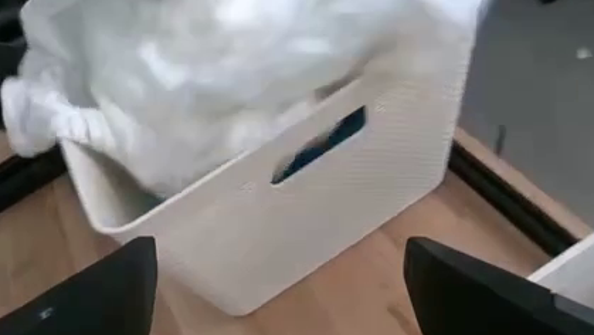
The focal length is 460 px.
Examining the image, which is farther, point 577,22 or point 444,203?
point 577,22

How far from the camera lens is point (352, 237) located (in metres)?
0.45

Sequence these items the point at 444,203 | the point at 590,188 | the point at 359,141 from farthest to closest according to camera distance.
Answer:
the point at 590,188
the point at 444,203
the point at 359,141

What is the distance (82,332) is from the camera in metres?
0.06

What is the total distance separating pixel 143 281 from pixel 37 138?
0.32 meters

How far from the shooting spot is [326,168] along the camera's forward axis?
0.34 metres

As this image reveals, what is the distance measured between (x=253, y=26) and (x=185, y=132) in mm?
90

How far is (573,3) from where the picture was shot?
183.5 cm

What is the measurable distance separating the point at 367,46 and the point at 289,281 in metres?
0.24

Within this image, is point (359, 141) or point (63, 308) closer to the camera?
point (63, 308)

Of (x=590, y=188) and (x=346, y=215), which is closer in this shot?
(x=346, y=215)

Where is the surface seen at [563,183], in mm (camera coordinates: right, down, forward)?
(769, 49, 1430)

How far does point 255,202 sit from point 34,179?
0.44m

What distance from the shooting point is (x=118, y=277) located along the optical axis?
7.9 cm

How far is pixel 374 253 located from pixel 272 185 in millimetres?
182

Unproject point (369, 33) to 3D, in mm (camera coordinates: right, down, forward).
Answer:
(44, -83, 295)

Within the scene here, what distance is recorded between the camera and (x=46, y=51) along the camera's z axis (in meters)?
0.43

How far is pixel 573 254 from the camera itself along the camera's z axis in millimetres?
198

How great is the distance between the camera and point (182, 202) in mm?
271

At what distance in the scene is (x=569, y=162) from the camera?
1464mm

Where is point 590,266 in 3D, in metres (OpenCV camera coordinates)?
(0.127, 0.043, 0.215)

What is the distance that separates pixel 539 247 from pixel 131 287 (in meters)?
0.42

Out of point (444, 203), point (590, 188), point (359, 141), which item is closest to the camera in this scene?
point (359, 141)
